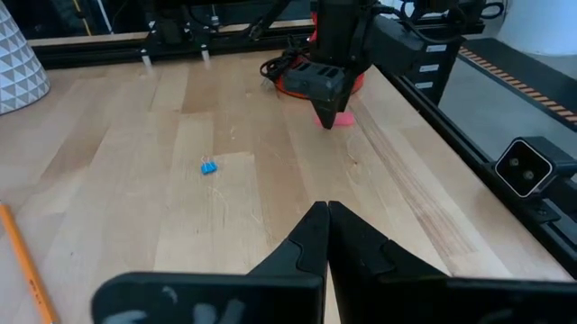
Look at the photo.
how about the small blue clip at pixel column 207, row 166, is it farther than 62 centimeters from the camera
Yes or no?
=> No
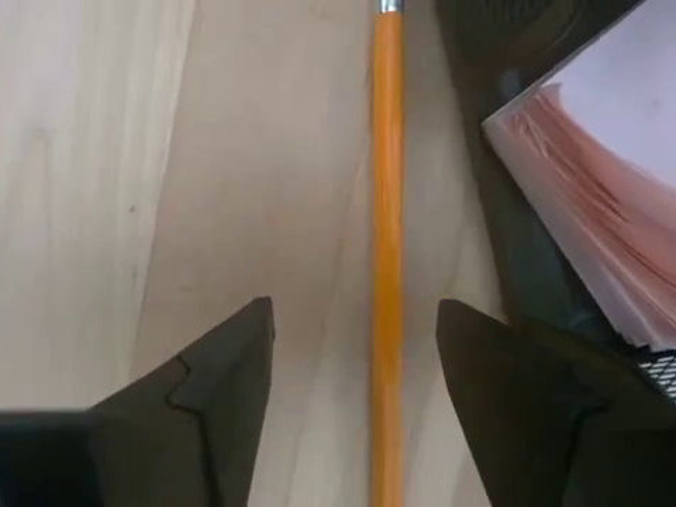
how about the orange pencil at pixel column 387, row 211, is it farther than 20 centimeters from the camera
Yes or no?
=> No
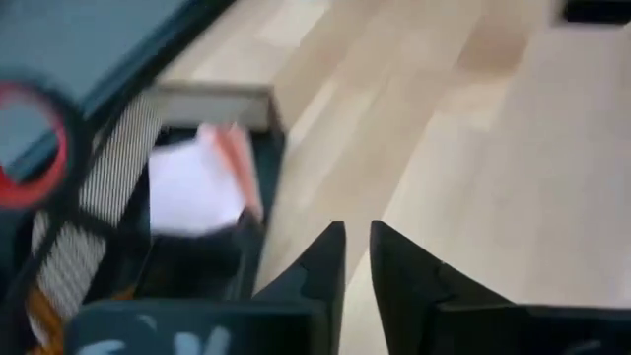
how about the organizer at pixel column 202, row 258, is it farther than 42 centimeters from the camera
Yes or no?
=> No
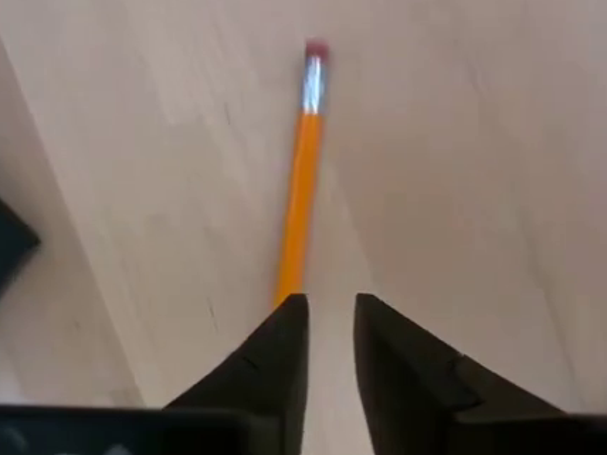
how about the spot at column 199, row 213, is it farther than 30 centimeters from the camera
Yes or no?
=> No
